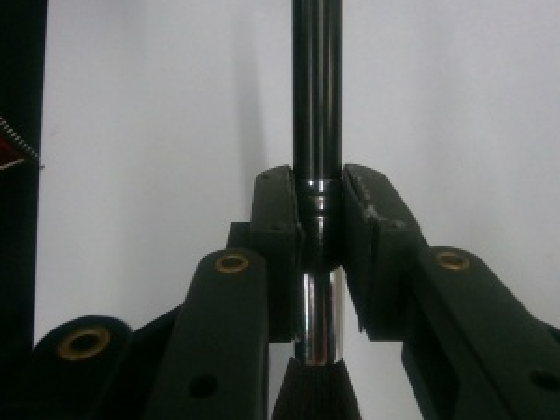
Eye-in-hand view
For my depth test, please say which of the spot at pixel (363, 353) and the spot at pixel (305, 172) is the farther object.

Checking the spot at pixel (363, 353) against the spot at pixel (305, 172), the farther from the camera turns out to be the spot at pixel (363, 353).

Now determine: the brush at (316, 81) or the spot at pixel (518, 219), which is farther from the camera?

From the camera's viewpoint, the farther of the brush at (316, 81) and the spot at pixel (518, 219) is the spot at pixel (518, 219).

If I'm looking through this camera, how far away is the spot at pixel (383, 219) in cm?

From where the picture was taken, the spot at pixel (383, 219) is about 7.7 centimetres away.

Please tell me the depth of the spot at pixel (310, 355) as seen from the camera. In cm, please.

From the lens, the spot at pixel (310, 355) is about 9.0 centimetres away.

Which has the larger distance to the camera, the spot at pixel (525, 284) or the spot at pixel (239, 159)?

For the spot at pixel (525, 284) versus the spot at pixel (239, 159), the deeper object is the spot at pixel (239, 159).

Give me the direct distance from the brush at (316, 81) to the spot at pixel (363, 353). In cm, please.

Straight-line distance, the brush at (316, 81) to the spot at pixel (363, 353): 12.6 centimetres.

